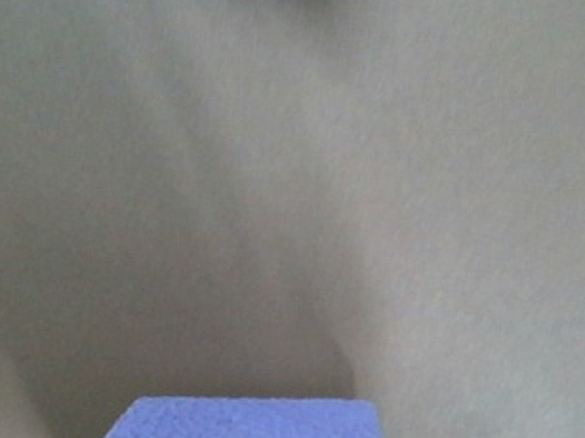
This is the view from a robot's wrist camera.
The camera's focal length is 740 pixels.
Is the point at 437,0 nearer to the point the photo was taken from than the point at 132,433?
Options: No | Yes
No
How distant is the point at 288,48 from the point at 382,191?
Options: 2.0 centimeters | 1.0 centimeters | 4.1 centimeters
4.1 centimeters
Next, the distance between the point at 342,174 and the point at 14,210.
Options: 8.3 centimeters | 4.5 centimeters | 1.3 centimeters | 2.4 centimeters
8.3 centimeters
How far into the scene is the point at 288,48, counting from the camera?
Options: 18.4 centimeters | 10.7 centimeters
18.4 centimeters
Quick one: depth of the point at 14,210?
Options: 18.7 centimeters | 37.2 centimeters
18.7 centimeters
Tell me the distance from the viewpoint to the point at 483,6.
Options: 4.5 centimeters | 18.2 centimeters | 9.1 centimeters | 36.7 centimeters
18.2 centimeters
